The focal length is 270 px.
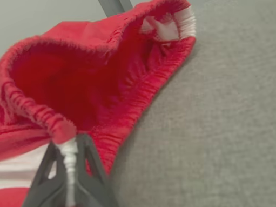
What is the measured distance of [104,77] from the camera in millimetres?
163

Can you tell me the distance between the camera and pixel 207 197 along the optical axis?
0.378 ft

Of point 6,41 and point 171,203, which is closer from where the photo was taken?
point 171,203

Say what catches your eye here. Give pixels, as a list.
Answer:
- gathered elastic waistband (22, 103)

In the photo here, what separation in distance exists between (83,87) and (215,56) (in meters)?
0.088

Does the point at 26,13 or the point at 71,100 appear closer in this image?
the point at 71,100

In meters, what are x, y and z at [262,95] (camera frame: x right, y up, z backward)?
(0.057, 0.003, -0.146)

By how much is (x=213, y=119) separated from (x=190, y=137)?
1.5cm

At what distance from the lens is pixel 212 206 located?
0.367 ft

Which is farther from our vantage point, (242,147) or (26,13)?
(26,13)

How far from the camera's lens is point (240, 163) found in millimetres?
122

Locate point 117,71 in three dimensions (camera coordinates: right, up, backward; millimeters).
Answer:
(-13, 20, -170)

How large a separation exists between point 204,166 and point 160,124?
38 millimetres

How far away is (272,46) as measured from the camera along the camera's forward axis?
17.5 cm

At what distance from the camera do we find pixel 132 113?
16.0 cm

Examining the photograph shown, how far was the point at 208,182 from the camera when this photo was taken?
12.0 centimetres

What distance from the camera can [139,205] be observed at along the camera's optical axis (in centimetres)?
12.2

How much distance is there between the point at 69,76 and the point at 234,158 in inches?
3.55
